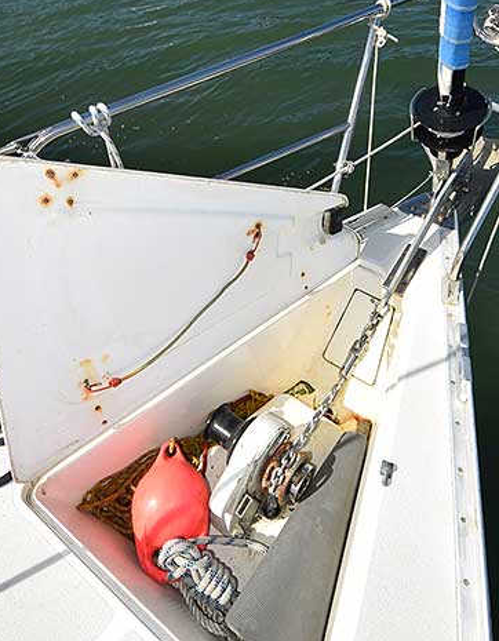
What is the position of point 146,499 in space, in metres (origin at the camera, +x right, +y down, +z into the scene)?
(-0.36, 0.64, 2.10)

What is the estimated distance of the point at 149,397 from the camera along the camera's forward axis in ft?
7.75

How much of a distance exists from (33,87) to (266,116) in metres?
3.25

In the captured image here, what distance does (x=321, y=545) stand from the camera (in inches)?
78.1

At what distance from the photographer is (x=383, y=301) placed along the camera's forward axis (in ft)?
8.12

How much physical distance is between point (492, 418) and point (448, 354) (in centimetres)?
145

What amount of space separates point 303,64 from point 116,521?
694cm

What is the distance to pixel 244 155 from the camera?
6595mm

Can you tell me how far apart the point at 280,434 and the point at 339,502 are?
1.22 ft

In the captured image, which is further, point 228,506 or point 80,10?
point 80,10

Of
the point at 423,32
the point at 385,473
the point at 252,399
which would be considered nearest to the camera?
the point at 385,473

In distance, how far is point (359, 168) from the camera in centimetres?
599

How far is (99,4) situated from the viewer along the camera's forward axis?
10201 mm

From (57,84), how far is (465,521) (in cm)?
806

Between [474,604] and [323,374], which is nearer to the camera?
[474,604]

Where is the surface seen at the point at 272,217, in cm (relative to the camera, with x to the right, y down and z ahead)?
(10, -40, 245)

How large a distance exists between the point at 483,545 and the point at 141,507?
1.16 metres

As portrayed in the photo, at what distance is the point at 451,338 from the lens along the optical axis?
8.01ft

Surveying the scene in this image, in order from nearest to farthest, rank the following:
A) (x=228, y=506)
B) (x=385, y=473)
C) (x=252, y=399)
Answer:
(x=385, y=473) → (x=228, y=506) → (x=252, y=399)

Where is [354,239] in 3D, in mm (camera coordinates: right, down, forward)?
(496, -371, 2850)

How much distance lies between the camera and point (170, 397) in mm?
2407

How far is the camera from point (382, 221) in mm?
3159
